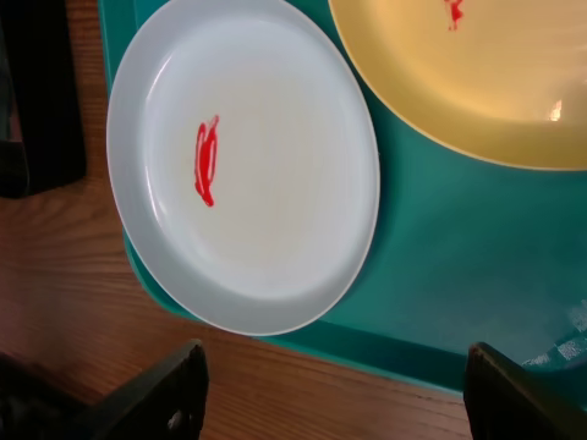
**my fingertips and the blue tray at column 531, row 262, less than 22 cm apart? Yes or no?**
Yes.

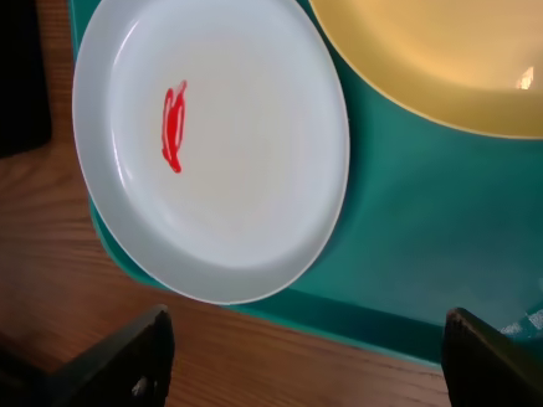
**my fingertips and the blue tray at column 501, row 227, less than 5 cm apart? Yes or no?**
No.

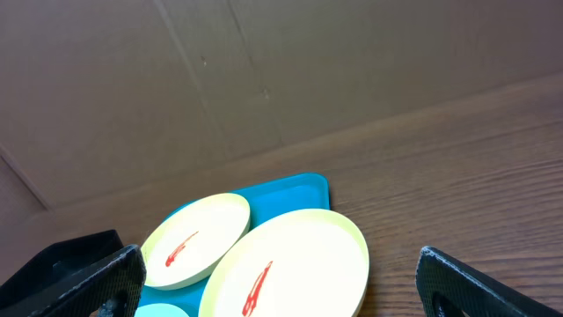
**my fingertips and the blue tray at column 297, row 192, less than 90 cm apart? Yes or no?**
Yes.

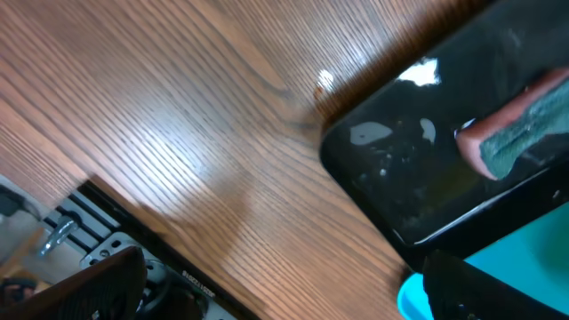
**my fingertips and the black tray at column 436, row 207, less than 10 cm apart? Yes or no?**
No.

